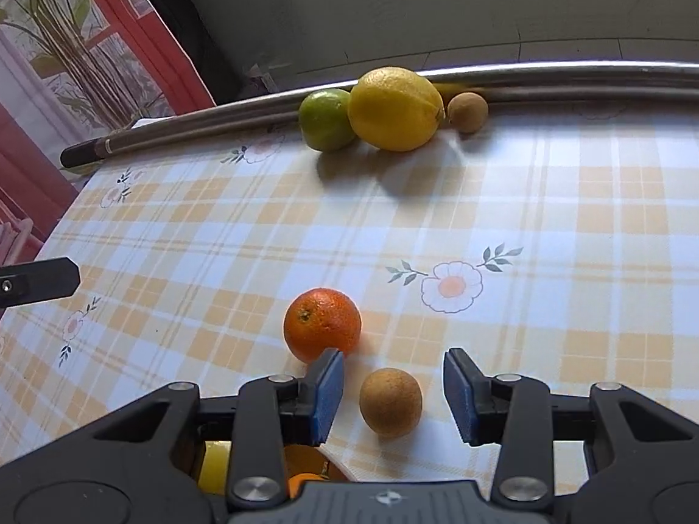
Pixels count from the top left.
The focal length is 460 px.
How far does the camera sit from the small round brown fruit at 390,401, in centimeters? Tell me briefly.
That's 17.6 centimetres.
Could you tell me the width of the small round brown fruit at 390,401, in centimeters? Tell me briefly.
2.6 centimetres
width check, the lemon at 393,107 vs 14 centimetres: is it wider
No.
